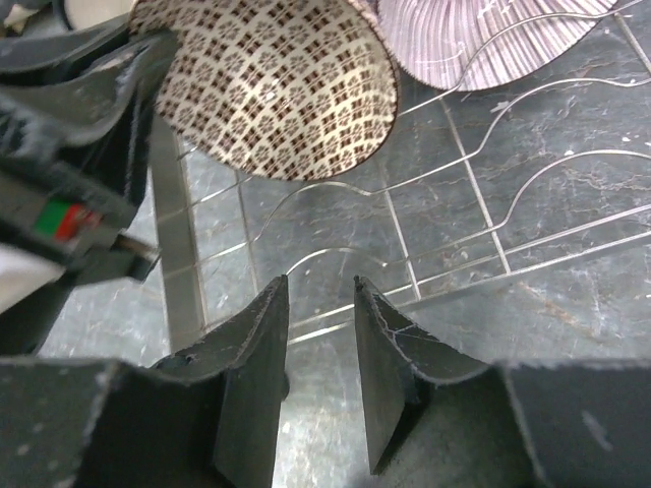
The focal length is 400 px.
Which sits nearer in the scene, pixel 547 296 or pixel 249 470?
pixel 249 470

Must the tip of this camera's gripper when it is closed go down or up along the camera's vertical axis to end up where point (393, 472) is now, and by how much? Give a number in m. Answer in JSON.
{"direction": "down", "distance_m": 0.029}

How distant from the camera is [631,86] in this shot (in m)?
0.209

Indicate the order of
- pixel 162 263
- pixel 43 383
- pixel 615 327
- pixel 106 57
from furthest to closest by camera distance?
1. pixel 162 263
2. pixel 615 327
3. pixel 106 57
4. pixel 43 383

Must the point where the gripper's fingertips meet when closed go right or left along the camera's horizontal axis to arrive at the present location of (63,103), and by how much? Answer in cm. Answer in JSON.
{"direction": "left", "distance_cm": 6.8}

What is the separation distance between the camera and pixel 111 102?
12.4cm

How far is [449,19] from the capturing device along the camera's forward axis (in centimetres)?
20.0

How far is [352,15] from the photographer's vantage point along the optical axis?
17.7 cm

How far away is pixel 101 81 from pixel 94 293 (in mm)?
252

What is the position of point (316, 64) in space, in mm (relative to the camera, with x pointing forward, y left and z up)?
(206, 4, 94)

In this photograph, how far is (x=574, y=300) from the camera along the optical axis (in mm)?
198

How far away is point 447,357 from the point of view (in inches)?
3.06

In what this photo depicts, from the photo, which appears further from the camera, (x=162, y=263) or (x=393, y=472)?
(x=162, y=263)

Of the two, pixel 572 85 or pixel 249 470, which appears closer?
pixel 249 470

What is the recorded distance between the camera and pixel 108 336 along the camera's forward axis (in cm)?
31.0

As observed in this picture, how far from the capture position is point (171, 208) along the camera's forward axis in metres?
0.307

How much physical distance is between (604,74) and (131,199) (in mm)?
248

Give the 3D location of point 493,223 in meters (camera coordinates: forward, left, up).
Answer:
(0.221, -0.094, 0.012)

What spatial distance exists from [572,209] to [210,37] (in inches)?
8.05

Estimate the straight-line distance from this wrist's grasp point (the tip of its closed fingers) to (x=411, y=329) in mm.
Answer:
59

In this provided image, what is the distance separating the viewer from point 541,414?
32 millimetres

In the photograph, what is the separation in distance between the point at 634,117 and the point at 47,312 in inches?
10.79

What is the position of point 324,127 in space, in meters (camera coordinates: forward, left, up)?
(0.216, 0.000, 0.064)

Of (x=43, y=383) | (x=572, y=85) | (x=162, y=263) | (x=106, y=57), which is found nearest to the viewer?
(x=43, y=383)

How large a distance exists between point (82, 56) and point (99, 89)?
1.9 centimetres

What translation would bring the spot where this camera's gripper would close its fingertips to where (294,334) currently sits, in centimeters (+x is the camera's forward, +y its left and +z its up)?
(10.2, 1.8, -4.0)

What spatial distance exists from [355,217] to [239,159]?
81 mm
